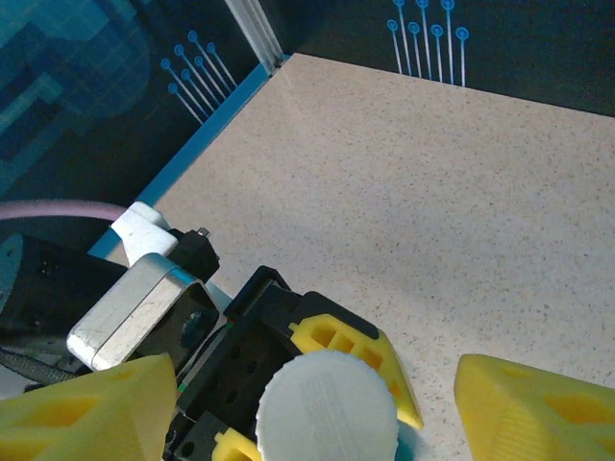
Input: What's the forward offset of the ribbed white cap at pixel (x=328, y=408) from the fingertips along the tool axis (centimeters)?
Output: About 0.5 cm, forward only.
